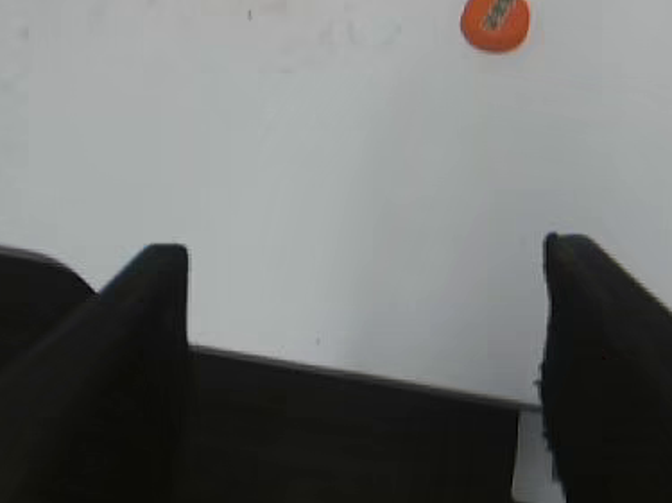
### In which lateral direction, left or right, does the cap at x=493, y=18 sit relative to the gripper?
Right

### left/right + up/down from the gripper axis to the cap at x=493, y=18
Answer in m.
Right: 0.057 metres, then down: 0.038 metres

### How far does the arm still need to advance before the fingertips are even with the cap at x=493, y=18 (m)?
Roughly 0.253 metres

